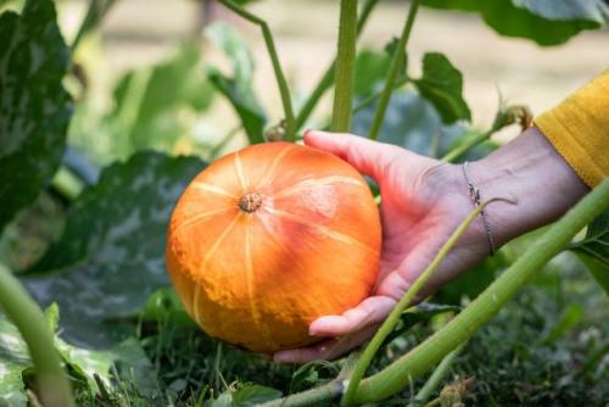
[INFO] d(the pumpkin leaf at pixel (112,246), the orange pumpkin at pixel (272,245)): 1 ft
[INFO] d(the spot at pixel (482,340), the spot at pixel (111,205)): 1 ft
[INFO] the pumpkin leaf at pixel (112,246) z distance from camera: 4 ft
[INFO] lens-to-spot at pixel (482,340) distance: 4 ft
[INFO] nearest pick (the spot at pixel (111,205), the bracelet at pixel (476,204)): the bracelet at pixel (476,204)
[INFO] closer to camera (the orange pumpkin vs the spot at pixel (34,168)): the orange pumpkin
